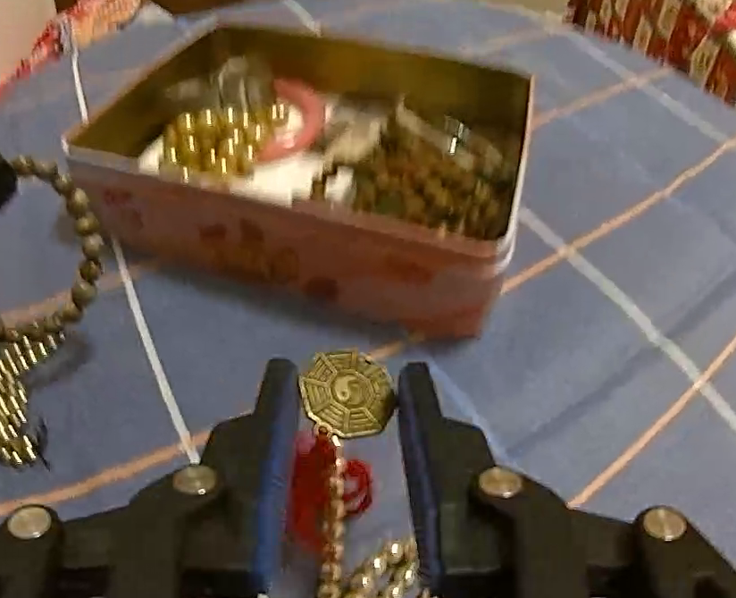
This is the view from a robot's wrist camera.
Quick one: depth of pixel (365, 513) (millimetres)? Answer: 168 mm
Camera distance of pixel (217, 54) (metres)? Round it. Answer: 0.31 m
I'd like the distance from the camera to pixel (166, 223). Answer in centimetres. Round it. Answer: 22 cm
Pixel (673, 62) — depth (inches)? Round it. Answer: 29 in
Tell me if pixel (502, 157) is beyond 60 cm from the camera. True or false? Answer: false
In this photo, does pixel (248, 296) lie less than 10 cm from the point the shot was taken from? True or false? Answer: false
